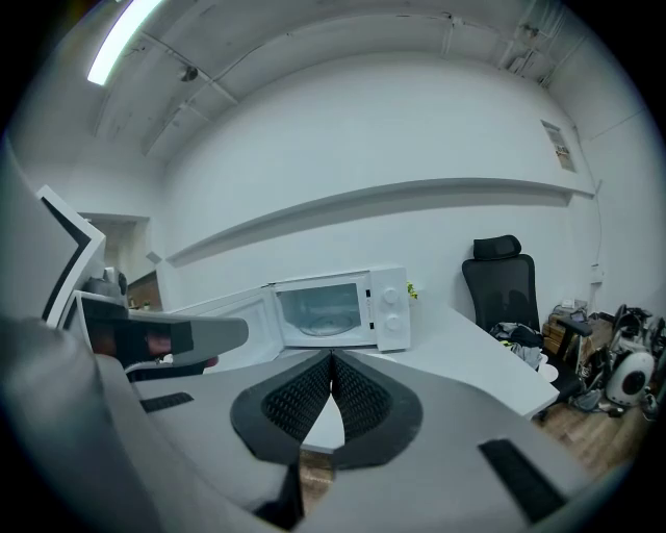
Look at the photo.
(1) Estimate the distance between the camera and the spot at (194, 195). I need it in inches.
Solution: 51.1 inches
(2) Can you tell how far the spot at (278, 170) is from the camera? I need it in inches.
Solution: 41.1 inches
(3) how far away is the spot at (388, 354) from the spot at (222, 188)
I need it in inches.
Solution: 68.4 inches
(4) Is it more than 18 inches from the camera to the spot at (293, 313)? Write 1 for yes and 0 for no.
Solution: 1
(5) Compared with the spot at (388, 354), is the spot at (407, 154) closer to the camera? Write 1 for yes and 0 for no.
Solution: 0
